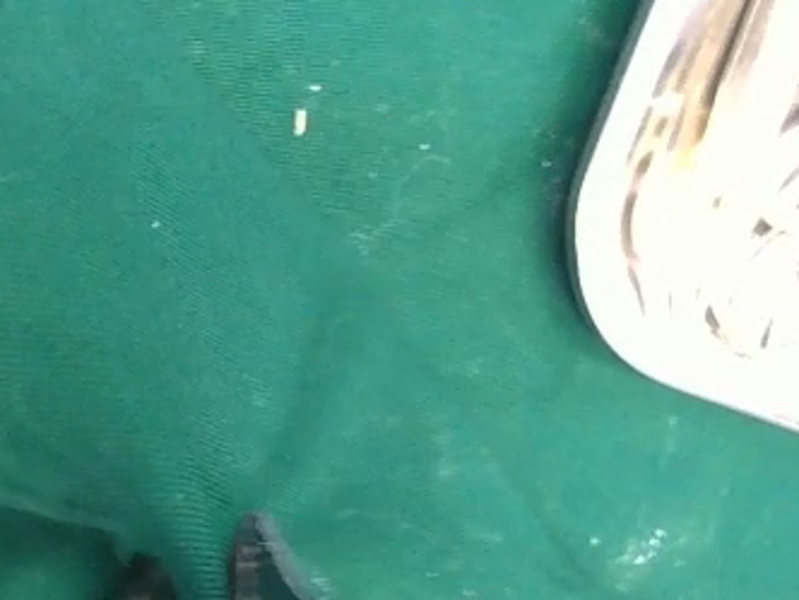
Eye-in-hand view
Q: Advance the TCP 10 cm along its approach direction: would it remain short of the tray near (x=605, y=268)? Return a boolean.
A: false
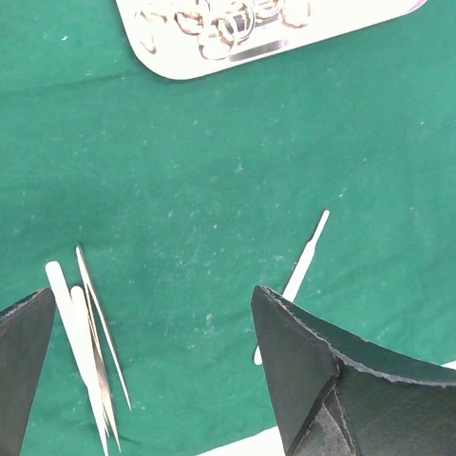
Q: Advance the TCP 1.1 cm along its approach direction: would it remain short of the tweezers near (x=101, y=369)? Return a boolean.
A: true
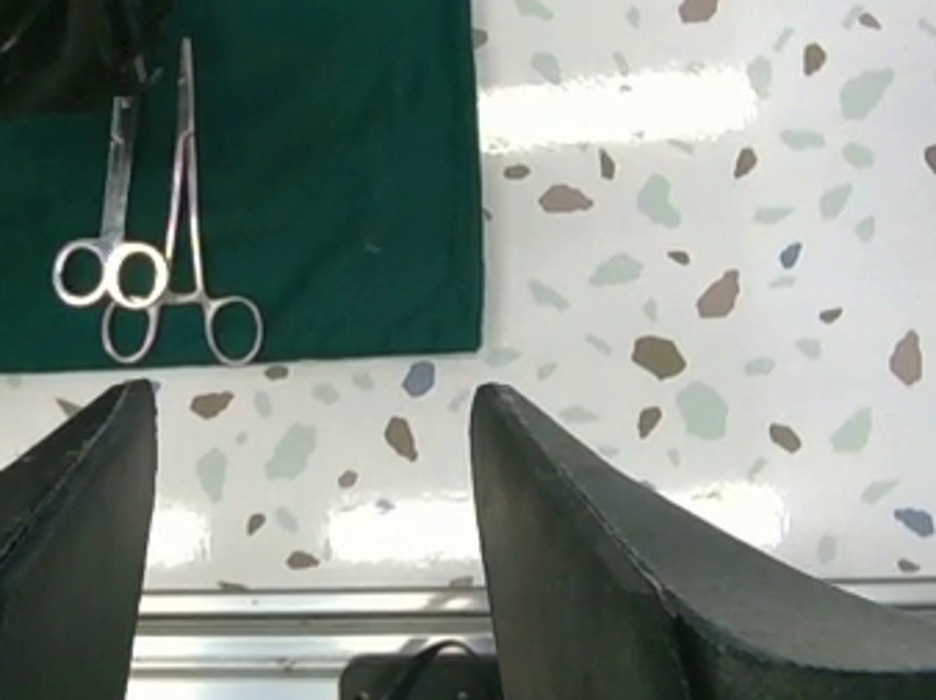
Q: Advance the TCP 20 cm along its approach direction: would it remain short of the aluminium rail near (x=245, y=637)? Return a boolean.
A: false
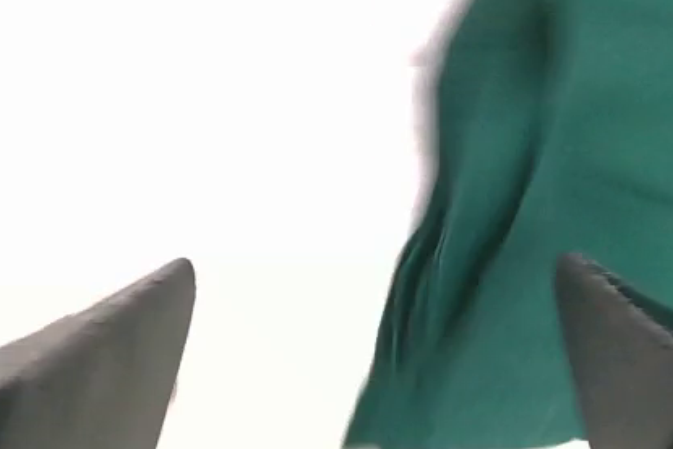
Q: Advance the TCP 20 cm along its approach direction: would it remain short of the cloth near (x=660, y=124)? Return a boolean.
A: false
